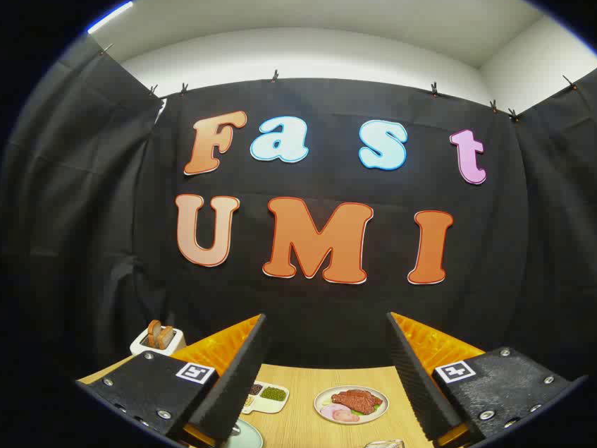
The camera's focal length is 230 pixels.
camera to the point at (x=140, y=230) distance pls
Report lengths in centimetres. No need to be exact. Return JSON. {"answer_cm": 86}
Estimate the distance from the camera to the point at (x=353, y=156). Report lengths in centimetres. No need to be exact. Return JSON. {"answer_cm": 77}
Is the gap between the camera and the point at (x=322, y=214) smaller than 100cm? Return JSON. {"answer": true}
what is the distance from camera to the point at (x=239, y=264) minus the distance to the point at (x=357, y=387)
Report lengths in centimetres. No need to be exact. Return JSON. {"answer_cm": 32}
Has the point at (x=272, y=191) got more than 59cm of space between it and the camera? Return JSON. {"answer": true}
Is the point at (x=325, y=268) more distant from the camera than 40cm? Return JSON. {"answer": true}
